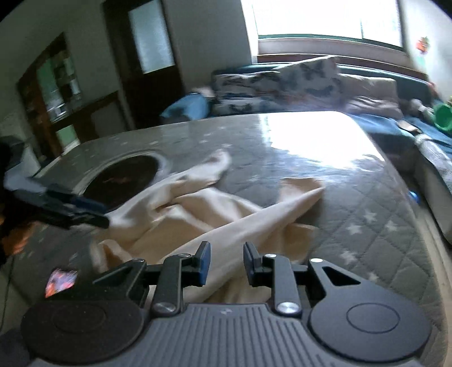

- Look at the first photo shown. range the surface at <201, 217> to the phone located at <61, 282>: 257 mm
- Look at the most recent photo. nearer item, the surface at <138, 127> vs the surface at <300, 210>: The surface at <300, 210>
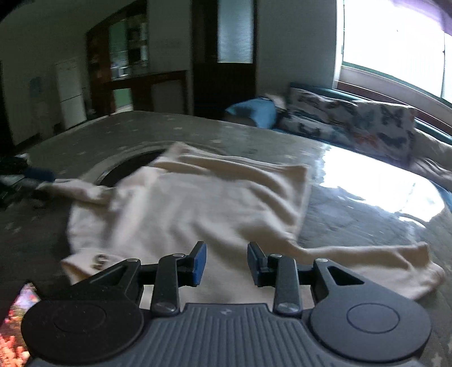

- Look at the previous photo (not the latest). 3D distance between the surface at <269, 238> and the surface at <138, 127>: 2800 mm
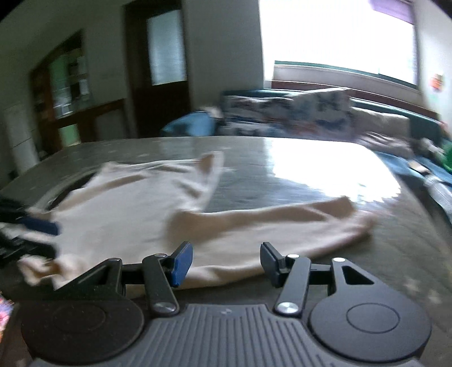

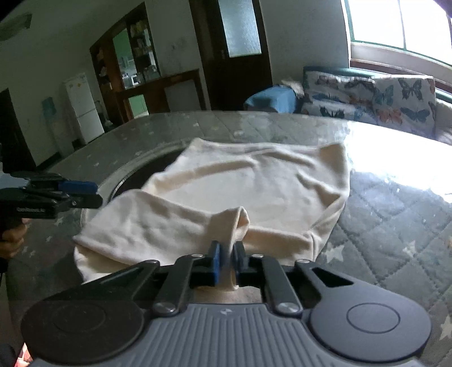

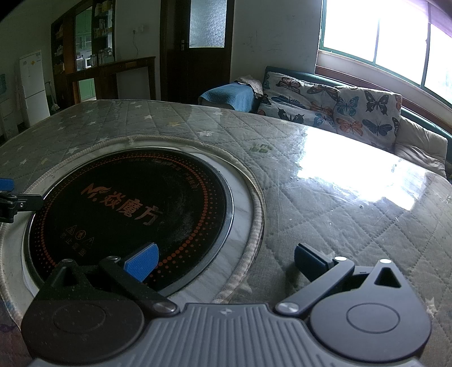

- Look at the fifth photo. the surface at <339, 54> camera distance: 1742 mm
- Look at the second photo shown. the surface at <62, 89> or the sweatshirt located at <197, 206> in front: The sweatshirt located at <197, 206>
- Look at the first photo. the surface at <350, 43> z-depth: 1713 mm
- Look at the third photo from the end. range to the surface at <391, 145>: 1282 mm
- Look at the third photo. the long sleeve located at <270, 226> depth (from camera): 246 mm
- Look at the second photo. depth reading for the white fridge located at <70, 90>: 2811 mm
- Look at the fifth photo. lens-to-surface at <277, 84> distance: 1463 mm
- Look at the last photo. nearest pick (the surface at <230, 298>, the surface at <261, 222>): The surface at <230, 298>
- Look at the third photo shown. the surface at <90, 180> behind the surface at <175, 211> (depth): 147 mm
